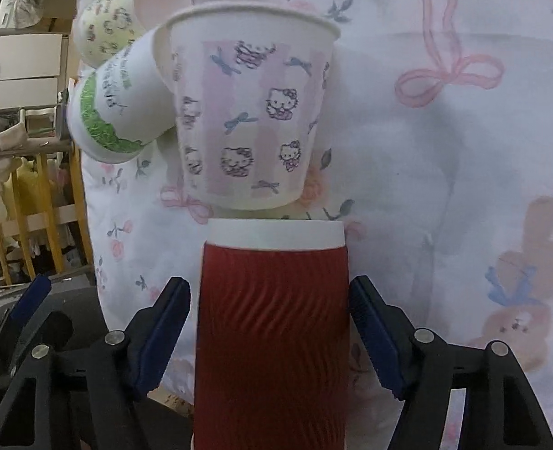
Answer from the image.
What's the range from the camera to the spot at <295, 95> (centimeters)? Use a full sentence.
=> The spot at <295, 95> has a depth from the camera of 8.4 centimeters.
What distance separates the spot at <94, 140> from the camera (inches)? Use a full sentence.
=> The estimated depth of the spot at <94, 140> from the camera is 5.4 inches.
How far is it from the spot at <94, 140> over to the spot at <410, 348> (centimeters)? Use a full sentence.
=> The actual distance between the spot at <94, 140> and the spot at <410, 348> is close to 18.4 centimeters.
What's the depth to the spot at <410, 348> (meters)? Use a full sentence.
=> The spot at <410, 348> is at a depth of 0.072 meters.
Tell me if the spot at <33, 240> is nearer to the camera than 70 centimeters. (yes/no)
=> No.
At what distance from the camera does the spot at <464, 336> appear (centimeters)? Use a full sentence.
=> The spot at <464, 336> sits 9.9 centimeters from the camera.
